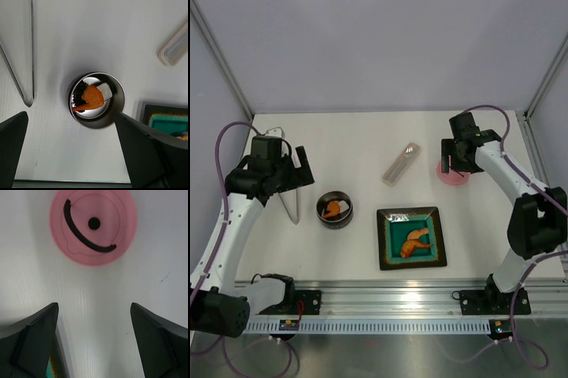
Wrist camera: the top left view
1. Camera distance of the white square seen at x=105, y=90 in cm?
34.5
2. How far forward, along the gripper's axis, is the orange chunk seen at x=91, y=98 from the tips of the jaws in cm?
12.2
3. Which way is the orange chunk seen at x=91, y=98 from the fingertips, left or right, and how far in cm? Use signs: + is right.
+3.7
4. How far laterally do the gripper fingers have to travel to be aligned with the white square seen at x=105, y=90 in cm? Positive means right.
+7.3
